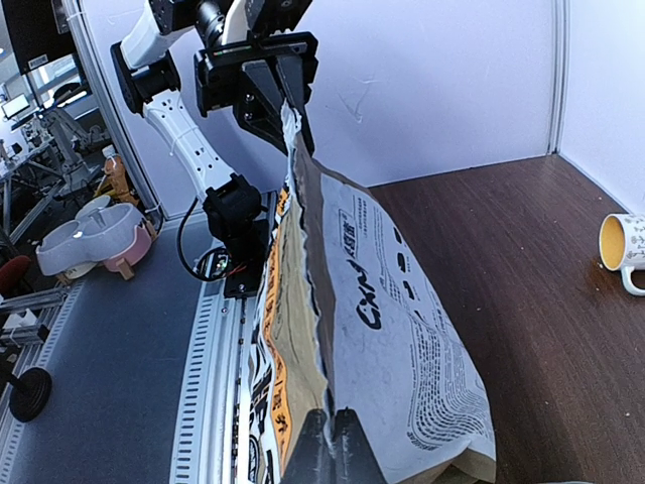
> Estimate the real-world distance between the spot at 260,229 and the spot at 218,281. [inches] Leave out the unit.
5
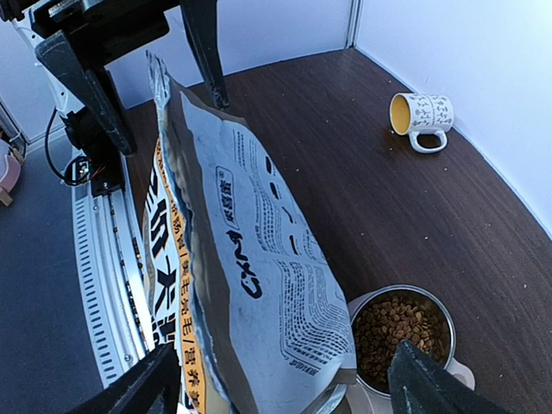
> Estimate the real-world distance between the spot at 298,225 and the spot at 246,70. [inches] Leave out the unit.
23
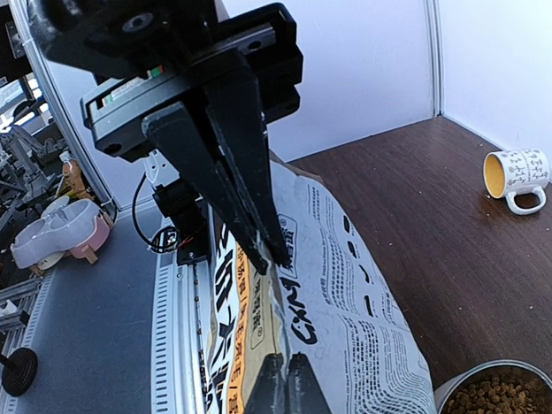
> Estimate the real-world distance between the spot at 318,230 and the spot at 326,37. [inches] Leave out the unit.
25
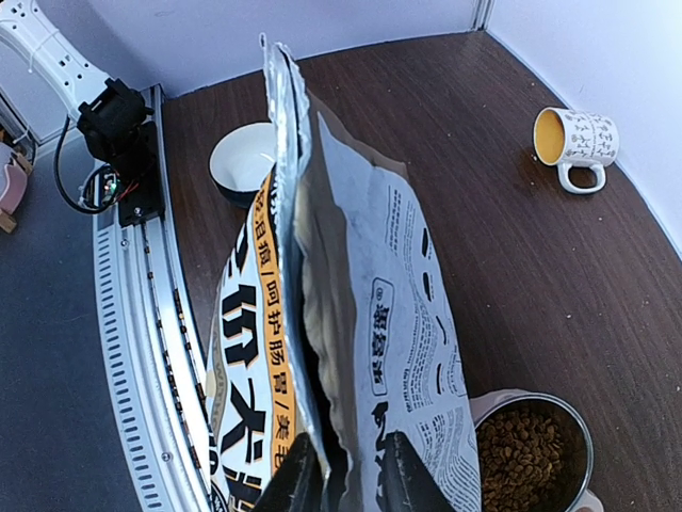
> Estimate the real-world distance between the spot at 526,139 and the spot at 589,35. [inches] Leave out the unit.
10
